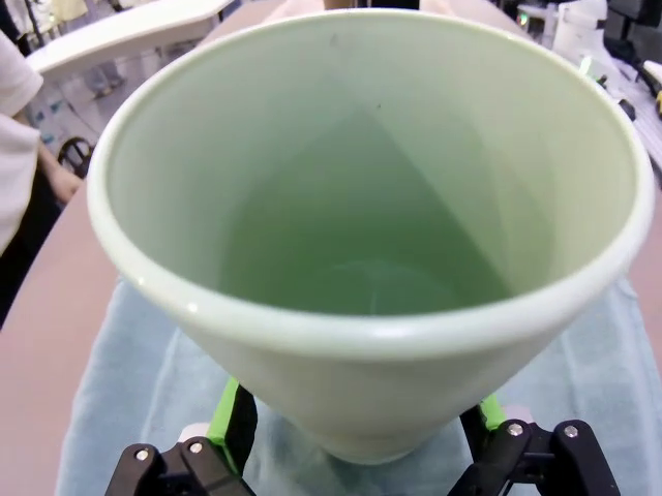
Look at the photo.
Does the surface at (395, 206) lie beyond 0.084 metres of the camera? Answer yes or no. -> Yes
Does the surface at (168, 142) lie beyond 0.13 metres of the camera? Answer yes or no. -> No
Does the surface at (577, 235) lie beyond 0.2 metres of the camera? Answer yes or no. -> No
